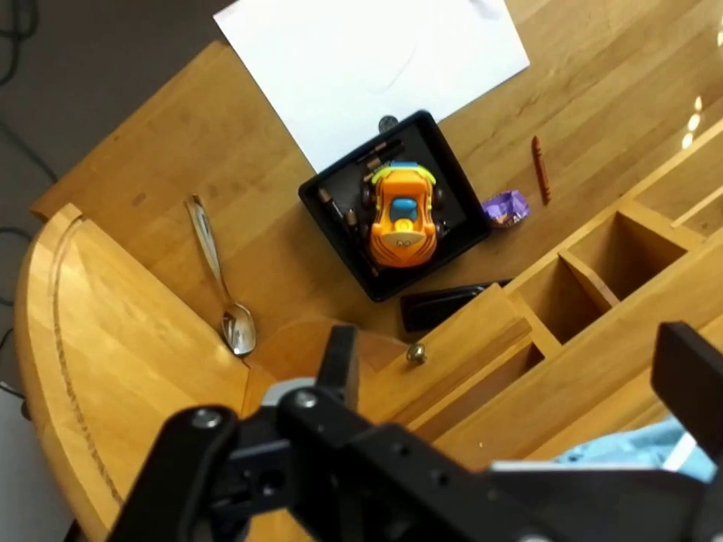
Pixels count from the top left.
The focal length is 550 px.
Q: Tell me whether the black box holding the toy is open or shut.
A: Open at the top
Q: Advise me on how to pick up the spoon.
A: Grip it across the middle of its thin handle and lift it gently off the wood.
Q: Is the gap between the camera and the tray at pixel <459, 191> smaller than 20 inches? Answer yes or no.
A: no
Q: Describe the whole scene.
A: A wooden desk is seen from above, with an orange toy car in a black box, a sheet of white paper, a metal spoon, a purple wrapper and a brown crayon-like stick. Wooden compartments and a small knob are to the lower right of the box. Black gripper parts fill the bottom of the view.
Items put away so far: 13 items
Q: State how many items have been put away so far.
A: So far, 13 items have been put away.
